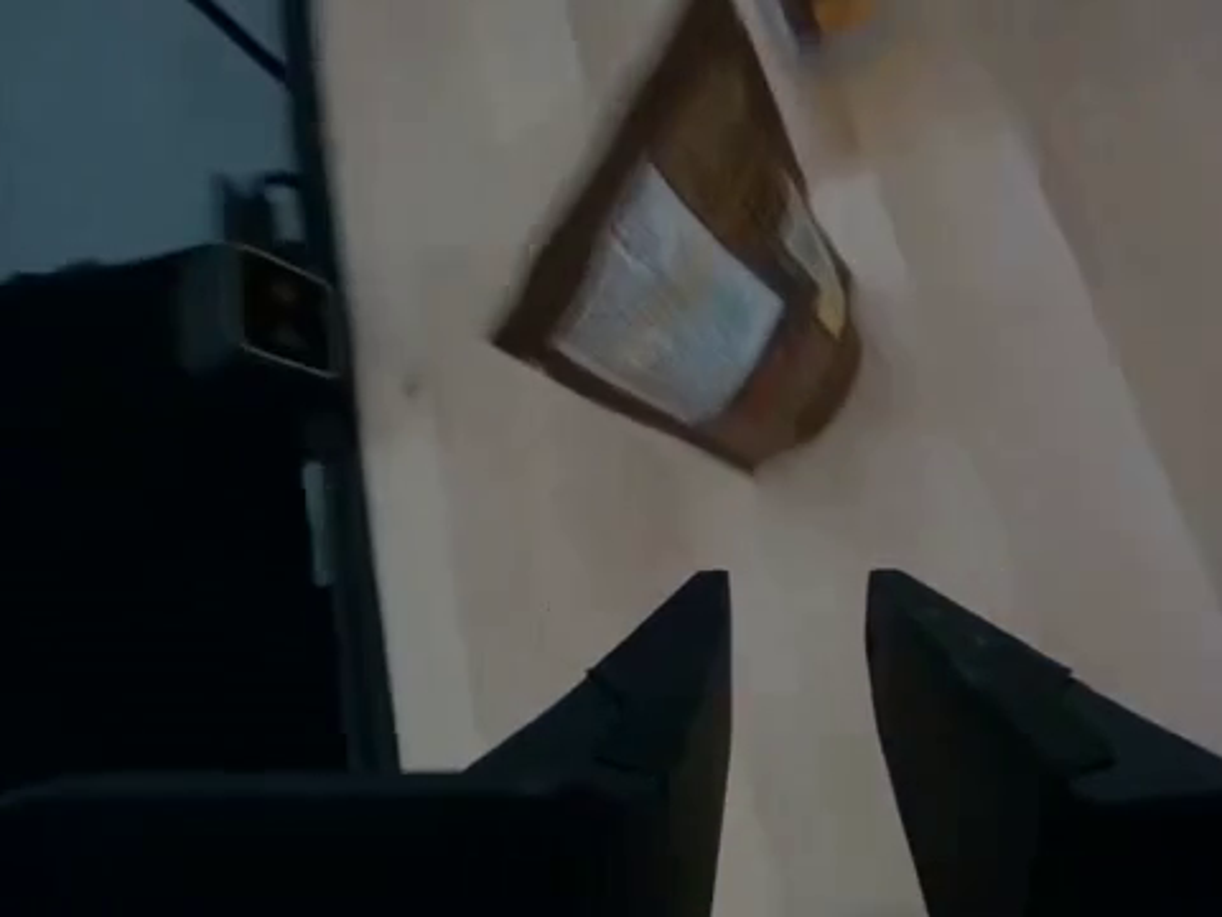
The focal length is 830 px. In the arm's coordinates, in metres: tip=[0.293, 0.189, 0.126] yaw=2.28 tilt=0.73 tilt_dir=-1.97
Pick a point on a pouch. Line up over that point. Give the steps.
Pouch: at (691, 284)
Where the gripper would land: (937, 650)
Error right in the image ≈ -0.031 m
Error up in the image ≈ 0.069 m
Image right, in the arm's axes = (cos(yaw), sin(yaw)) = (cos(2.28), sin(2.28)) = (-0.651, 0.759)
Image up, in the arm's axes = (-sin(yaw), cos(yaw)) = (-0.759, -0.651)
Move = error right * image right + error up * image up = -0.031 * (-0.651, 0.759) + 0.069 * (-0.759, -0.651) = (-0.032, -0.068) m
Target = tip + move = (0.293, 0.189) + (-0.032, -0.068) = (0.261, 0.121) m
Distance to move = sqrt((-0.032)^2 + (-0.068)^2) = 0.075 m
Lined up already (within 0.02 m)? 0.075 >= 0.02, so no
